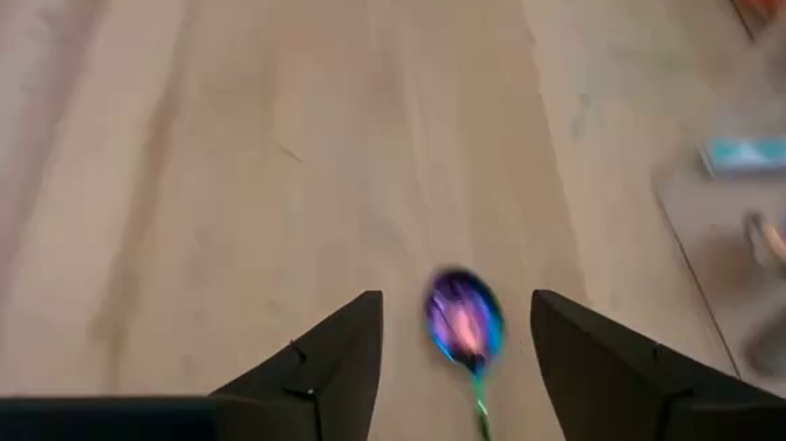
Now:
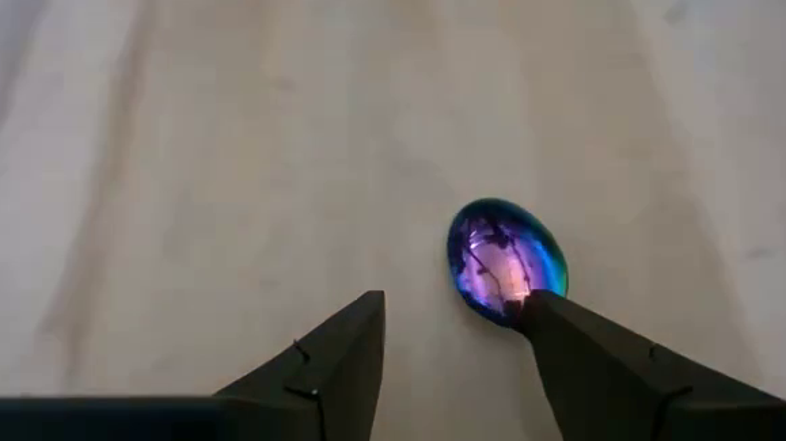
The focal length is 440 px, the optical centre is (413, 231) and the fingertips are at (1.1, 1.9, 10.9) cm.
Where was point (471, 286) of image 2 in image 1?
[438, 337]
